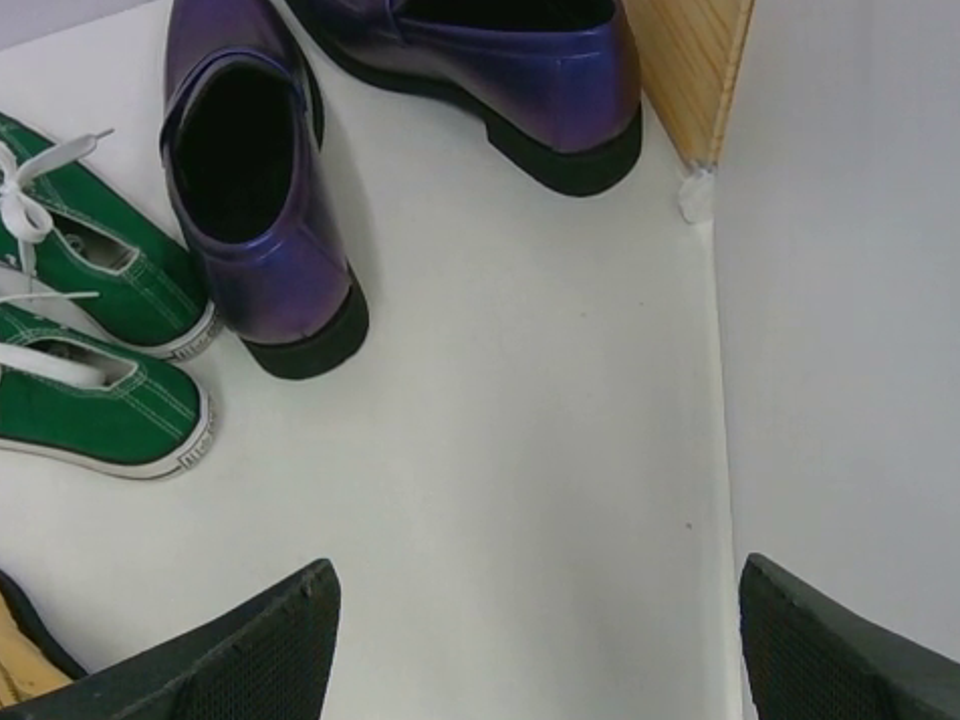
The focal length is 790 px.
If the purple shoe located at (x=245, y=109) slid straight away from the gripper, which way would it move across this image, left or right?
Left
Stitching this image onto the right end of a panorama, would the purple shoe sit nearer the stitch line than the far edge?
Yes
